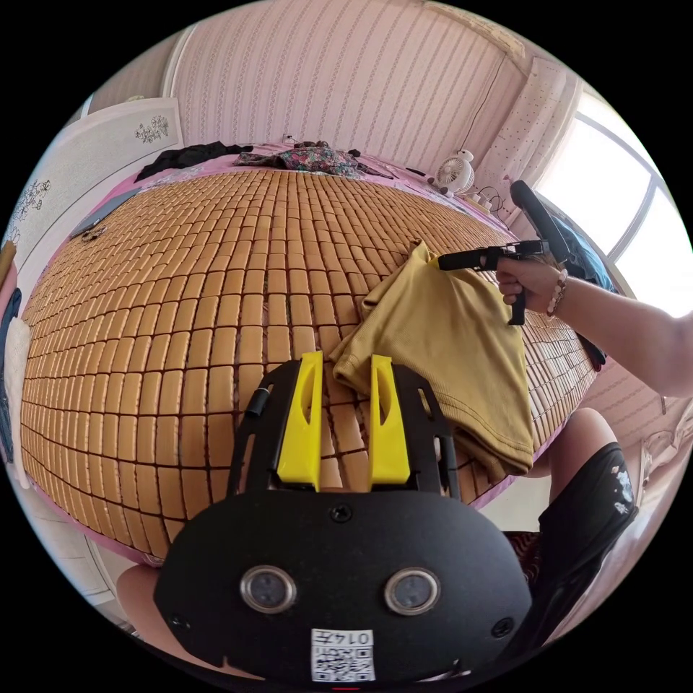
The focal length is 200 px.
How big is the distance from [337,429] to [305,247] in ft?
0.745

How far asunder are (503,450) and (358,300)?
21.8 centimetres

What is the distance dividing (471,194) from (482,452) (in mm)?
1489

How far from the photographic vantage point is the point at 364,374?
16.3 centimetres

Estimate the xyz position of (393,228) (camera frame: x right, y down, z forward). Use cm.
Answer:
(8.8, -24.7, 35.7)

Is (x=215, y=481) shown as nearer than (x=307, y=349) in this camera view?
Yes

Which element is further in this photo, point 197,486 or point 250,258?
point 250,258

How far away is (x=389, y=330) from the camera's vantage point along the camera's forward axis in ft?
0.630

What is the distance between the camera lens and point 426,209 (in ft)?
1.681

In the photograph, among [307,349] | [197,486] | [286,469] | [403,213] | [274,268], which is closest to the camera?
[286,469]

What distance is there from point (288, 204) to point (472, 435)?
45.5cm

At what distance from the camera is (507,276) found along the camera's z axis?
0.220 meters

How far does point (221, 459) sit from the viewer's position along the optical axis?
4.36 inches

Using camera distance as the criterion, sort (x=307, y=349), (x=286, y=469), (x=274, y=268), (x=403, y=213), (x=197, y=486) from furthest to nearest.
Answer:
(x=403, y=213) > (x=274, y=268) > (x=307, y=349) > (x=197, y=486) > (x=286, y=469)

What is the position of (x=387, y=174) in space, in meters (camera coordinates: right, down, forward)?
(0.177, -0.841, 0.732)

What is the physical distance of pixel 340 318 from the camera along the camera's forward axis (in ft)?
0.656

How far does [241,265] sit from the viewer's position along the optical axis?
0.204 m

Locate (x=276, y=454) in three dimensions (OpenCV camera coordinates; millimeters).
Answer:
(-26, 37, 65)

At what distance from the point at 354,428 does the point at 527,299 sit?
0.288 m

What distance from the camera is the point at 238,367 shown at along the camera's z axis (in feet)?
0.492

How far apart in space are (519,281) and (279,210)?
1.300ft

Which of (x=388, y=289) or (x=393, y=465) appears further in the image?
(x=388, y=289)

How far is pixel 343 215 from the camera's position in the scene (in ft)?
1.107
